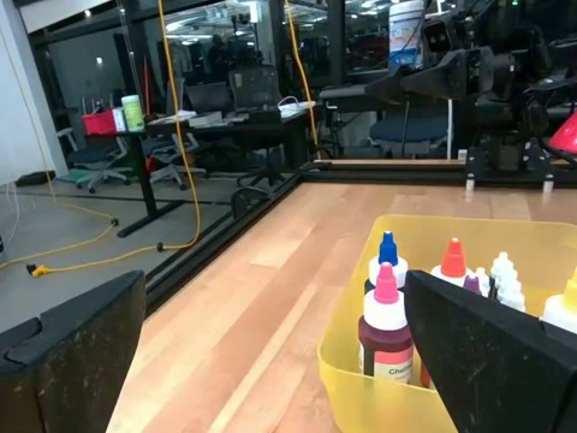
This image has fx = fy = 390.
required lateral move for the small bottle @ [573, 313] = right
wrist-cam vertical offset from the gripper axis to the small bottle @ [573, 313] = down by 64 millimeters
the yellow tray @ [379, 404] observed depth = 238 millimeters
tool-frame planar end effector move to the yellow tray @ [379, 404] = right by 74 millimeters, down by 132 millimeters
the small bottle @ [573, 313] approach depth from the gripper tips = 85 millimeters
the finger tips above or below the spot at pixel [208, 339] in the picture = above
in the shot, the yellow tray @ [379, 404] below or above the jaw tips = below
